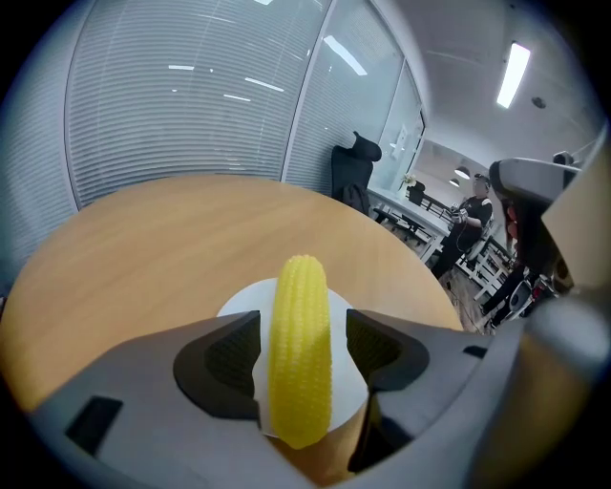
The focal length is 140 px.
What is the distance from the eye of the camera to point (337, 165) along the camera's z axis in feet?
3.142

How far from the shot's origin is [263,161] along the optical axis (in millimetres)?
720

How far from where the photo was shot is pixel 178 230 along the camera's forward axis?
0.213 meters

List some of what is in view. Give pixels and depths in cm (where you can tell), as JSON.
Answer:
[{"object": "plate", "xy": [238, 304], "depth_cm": 13.5}, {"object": "corn cob", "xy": [301, 345]}]

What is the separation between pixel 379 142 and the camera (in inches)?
50.95

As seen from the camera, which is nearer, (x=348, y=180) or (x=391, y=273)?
(x=391, y=273)

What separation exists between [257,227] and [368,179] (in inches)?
50.05

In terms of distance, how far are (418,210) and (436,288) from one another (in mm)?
1446

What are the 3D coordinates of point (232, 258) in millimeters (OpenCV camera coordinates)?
(-108, 24, 200)

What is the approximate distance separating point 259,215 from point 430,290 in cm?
42.3

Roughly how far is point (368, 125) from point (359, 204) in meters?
0.797

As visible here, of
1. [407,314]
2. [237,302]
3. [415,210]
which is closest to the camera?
[237,302]

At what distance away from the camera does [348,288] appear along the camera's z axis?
0.206 m

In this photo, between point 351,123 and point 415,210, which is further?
point 415,210

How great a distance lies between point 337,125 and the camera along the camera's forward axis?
85.9 cm

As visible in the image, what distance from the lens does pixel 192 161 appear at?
0.492 m

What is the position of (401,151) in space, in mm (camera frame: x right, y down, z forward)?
(1507, -1425, 1791)

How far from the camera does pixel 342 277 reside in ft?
0.738
